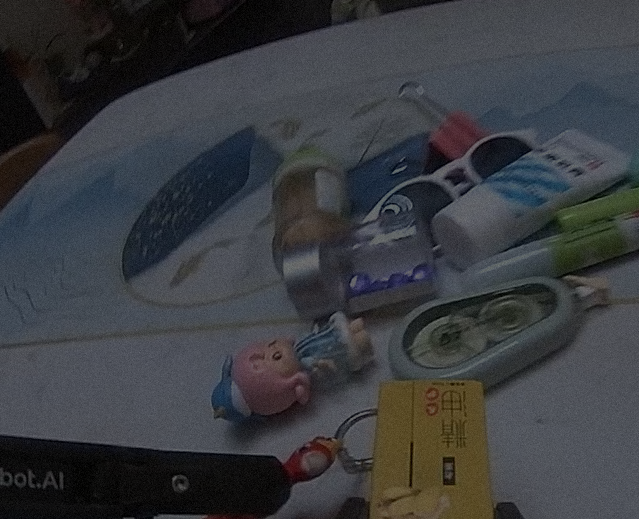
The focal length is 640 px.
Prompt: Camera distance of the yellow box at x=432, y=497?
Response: Around 5.2 inches

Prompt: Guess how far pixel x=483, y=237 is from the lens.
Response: Around 11.6 inches

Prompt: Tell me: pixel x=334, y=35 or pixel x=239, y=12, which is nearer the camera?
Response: Pixel x=334, y=35

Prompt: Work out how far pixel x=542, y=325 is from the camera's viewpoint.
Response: Around 9.9 inches

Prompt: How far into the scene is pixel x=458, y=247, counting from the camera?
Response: Around 11.9 inches

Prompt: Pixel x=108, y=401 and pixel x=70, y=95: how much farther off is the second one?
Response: Around 102.9 inches

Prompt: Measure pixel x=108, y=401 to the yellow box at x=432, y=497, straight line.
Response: Around 10.4 inches

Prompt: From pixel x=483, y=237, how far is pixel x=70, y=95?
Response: Around 122.0 inches

